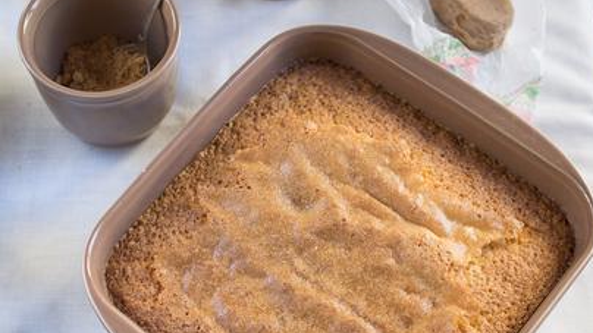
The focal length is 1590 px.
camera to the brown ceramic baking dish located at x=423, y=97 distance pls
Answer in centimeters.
79.6
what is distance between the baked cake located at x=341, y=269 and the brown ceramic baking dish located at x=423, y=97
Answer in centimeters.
10.3
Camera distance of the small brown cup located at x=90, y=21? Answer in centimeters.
80.0
